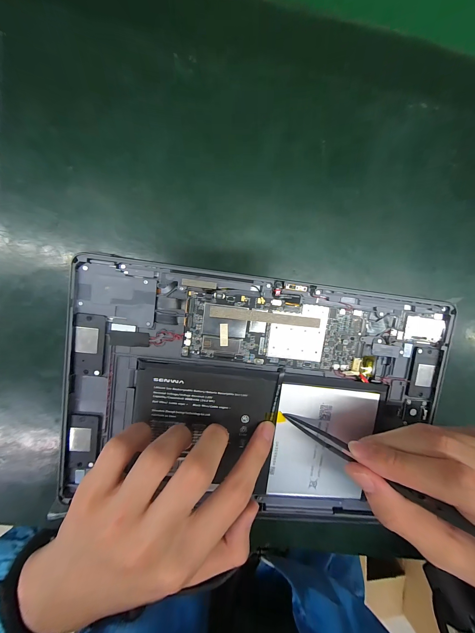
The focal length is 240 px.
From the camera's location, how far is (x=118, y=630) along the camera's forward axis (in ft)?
0.571

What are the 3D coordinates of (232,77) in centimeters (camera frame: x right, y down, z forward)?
(-0.3, -15.9, 16.1)

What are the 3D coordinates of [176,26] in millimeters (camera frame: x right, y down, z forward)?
(-39, -184, 153)

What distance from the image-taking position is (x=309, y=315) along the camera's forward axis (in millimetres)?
165

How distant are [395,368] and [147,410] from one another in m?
0.178

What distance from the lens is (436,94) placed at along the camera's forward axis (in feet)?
0.546

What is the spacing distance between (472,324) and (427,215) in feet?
0.307

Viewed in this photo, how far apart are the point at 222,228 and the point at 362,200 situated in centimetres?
10.4

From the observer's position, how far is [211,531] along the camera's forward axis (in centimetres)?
12.8

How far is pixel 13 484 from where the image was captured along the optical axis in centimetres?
17.7

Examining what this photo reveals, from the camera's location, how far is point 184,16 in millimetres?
154

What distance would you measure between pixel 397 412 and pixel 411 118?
0.687 ft

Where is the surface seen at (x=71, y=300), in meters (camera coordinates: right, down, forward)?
(-0.102, -0.010, 0.149)

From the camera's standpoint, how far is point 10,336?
0.550 ft

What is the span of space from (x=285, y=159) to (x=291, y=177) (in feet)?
0.044

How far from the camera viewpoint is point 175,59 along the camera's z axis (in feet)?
0.506

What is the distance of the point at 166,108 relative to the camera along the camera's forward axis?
0.156m

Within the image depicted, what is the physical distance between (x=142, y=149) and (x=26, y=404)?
19.4 centimetres
